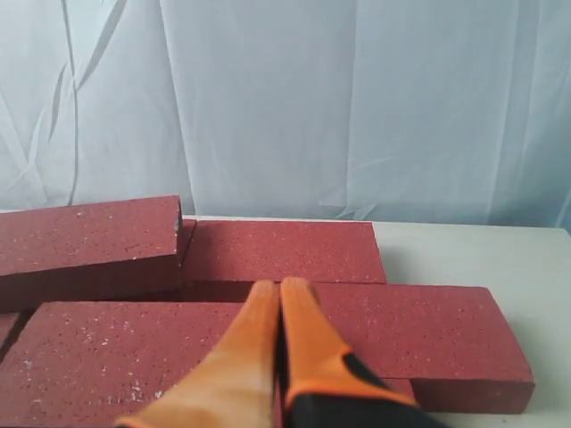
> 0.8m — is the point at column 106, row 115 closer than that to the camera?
yes
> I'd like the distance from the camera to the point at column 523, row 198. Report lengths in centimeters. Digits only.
68.5
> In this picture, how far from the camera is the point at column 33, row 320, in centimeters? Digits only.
38.9
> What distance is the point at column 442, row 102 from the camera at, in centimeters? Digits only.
61.2
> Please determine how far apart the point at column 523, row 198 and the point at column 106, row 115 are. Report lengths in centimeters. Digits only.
64.3
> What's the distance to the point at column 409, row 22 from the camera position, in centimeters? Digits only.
55.6
